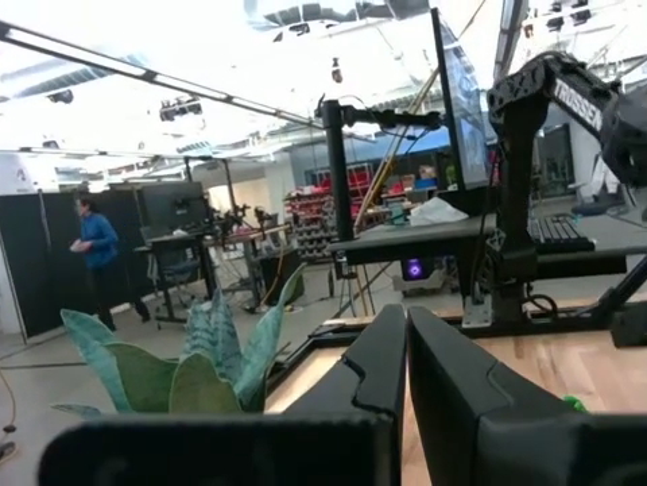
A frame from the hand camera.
What's the depth to the spot at (526, 126), in meters?
0.59 metres
Which sits closer to the camera, the spot at (178, 172) or the spot at (188, 386), in this frame?
the spot at (188, 386)
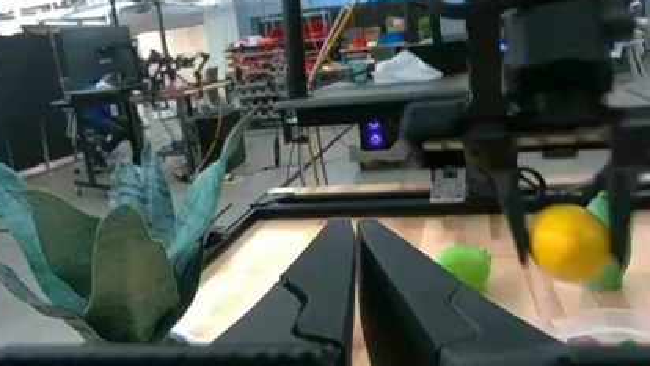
What's the depth to the spot at (7, 71), in meters?
4.32 metres
Which sits closer to the camera, the spot at (363, 228) or the spot at (452, 281), in this frame?
the spot at (452, 281)
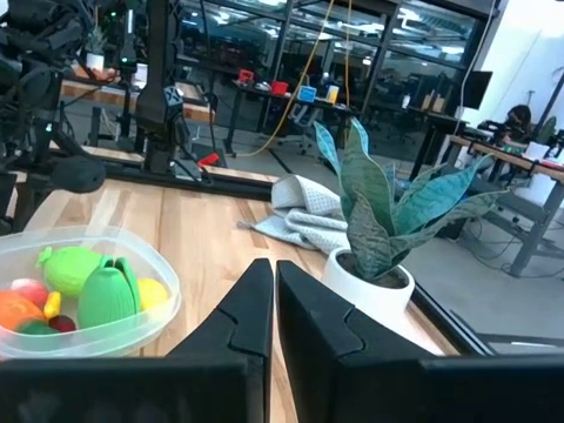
What's the depth to the spot at (59, 68), in meters?
0.40 metres
Which sits closer to the camera, the spot at (544, 178) or the spot at (349, 348), in this frame?
the spot at (349, 348)
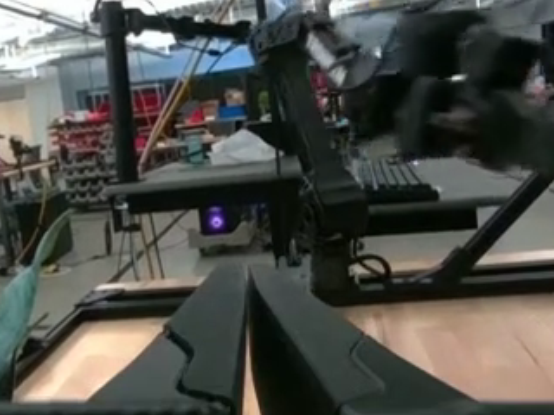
What's the depth to the spot at (14, 19), in meters?
4.67 metres
Which sits closer to the camera, the spot at (298, 99) or the spot at (210, 28), in this frame?
the spot at (298, 99)
